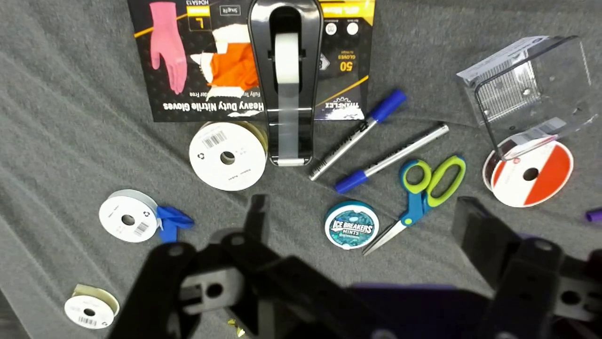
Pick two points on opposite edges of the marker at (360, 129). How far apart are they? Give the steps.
True size ≈ 15.5 cm
Edge pixels: (312, 172), (403, 93)
Size in pixels = √((403 − 312)² + (172 − 93)²) = 121 px
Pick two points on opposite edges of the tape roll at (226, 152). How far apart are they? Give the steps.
True size ≈ 10.0 cm
Edge pixels: (189, 148), (265, 164)
Size in pixels = √((265 − 189)² + (164 − 148)²) = 78 px
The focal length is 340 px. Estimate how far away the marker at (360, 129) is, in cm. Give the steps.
Depth = focal length × true size ÷ size in pixels = 340 × 15.5 ÷ 121 = 43.6 cm
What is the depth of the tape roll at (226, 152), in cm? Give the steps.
Depth = focal length × true size ÷ size in pixels = 340 × 10.0 ÷ 78 = 43.6 cm
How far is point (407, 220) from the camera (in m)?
0.51
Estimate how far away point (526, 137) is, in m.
0.40
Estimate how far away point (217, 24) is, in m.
0.35
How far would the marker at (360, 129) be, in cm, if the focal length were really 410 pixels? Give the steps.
Depth = focal length × true size ÷ size in pixels = 410 × 15.5 ÷ 121 = 52.5 cm
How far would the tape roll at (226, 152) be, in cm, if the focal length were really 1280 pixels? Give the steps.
Depth = focal length × true size ÷ size in pixels = 1280 × 10.0 ÷ 78 = 164.1 cm
